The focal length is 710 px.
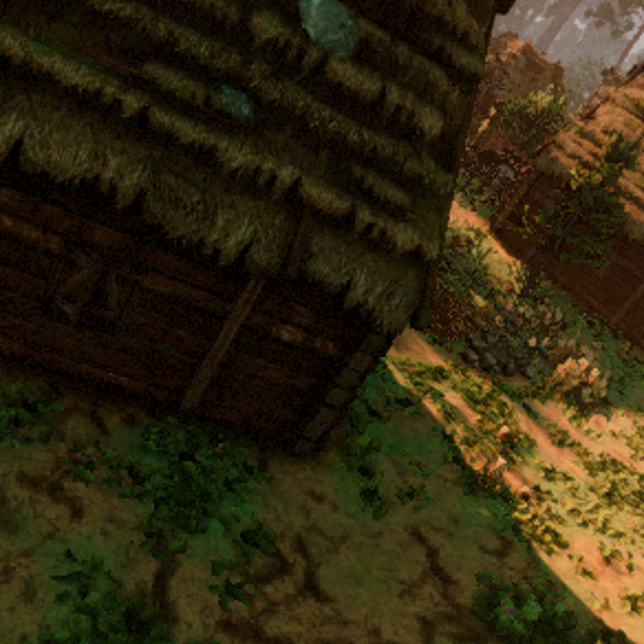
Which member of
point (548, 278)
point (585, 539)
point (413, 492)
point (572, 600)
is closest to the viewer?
point (572, 600)

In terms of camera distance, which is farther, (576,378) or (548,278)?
(548,278)

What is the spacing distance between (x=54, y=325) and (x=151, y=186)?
107 inches

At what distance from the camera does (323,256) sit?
9.48 metres

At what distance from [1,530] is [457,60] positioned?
8.95 meters

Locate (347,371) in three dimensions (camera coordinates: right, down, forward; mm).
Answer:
(416, 768, 10746)

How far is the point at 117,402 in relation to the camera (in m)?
10.7

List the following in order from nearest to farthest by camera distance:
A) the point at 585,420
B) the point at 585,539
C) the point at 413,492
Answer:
the point at 413,492 → the point at 585,539 → the point at 585,420

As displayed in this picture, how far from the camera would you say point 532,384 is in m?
19.8

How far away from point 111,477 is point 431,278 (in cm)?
512

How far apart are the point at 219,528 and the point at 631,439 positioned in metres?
13.8

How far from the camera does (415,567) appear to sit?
1036 centimetres

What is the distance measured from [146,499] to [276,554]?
1.91 meters

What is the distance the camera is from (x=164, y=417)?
10.8m

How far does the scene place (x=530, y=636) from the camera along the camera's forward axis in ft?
31.2

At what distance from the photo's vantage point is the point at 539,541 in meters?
12.1

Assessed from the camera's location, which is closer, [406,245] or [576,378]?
[406,245]

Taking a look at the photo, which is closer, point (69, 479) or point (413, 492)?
point (69, 479)

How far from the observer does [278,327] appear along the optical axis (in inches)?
413

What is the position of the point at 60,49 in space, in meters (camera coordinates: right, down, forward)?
(-2.99, -3.14, 8.44)

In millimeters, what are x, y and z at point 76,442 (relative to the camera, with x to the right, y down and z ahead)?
(-3216, 1599, 9504)

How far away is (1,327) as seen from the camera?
9.96 m

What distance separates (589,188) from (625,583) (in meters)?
14.1
